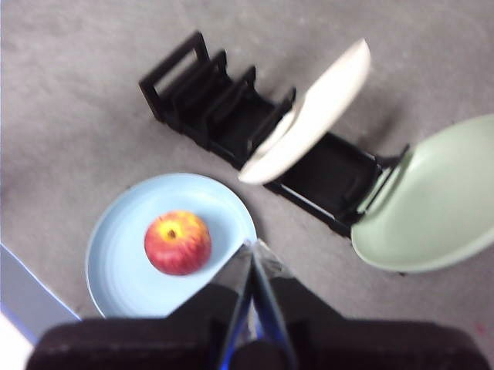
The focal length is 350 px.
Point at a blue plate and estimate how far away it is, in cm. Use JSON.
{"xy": [127, 288], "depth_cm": 40.7}
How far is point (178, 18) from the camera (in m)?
0.615
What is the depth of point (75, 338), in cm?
5.4
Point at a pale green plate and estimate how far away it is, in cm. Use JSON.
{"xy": [429, 220], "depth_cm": 35.5}
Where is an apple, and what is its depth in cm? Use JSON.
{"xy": [177, 239], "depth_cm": 36.7}
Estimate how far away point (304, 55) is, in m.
0.566
